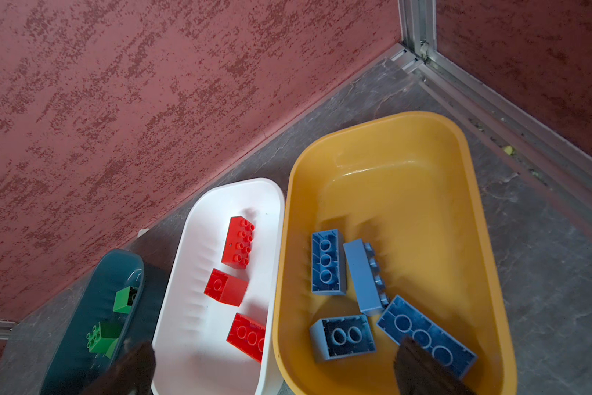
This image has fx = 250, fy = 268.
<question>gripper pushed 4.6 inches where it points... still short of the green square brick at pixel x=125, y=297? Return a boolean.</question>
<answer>True</answer>
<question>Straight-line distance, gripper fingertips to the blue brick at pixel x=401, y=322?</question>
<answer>6.7 inches</answer>
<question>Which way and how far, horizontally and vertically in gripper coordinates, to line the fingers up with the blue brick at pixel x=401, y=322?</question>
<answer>Right: 4.5 inches; down: 3.5 inches</answer>
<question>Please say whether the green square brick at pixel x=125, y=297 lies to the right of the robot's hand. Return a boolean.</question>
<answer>False</answer>
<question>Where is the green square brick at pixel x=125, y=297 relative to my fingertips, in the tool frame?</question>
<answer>Left: 9.5 inches; down: 8.5 inches; forward: 10.0 inches</answer>
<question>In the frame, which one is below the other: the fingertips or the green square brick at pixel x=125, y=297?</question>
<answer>The fingertips</answer>
